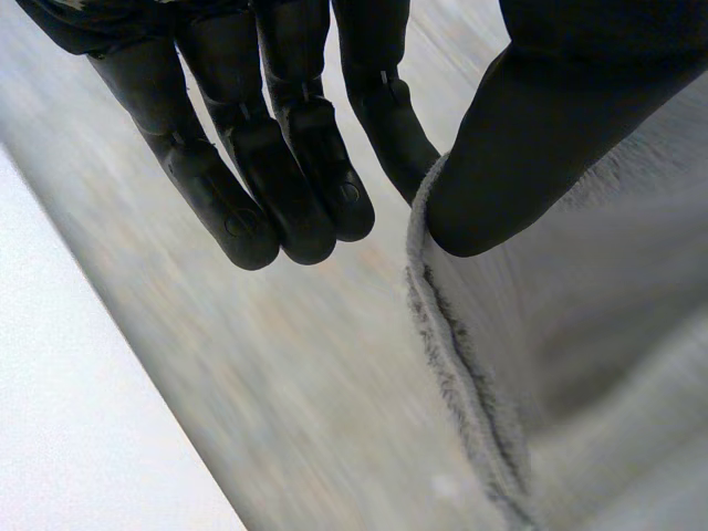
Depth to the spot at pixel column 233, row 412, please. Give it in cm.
54.3 cm
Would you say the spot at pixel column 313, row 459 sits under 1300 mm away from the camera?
yes
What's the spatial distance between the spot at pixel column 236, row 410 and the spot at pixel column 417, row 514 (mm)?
252 mm
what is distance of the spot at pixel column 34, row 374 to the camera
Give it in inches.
18.8 in
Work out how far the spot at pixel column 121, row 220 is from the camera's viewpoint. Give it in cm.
57.9 cm
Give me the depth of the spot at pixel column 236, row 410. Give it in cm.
54.3 cm
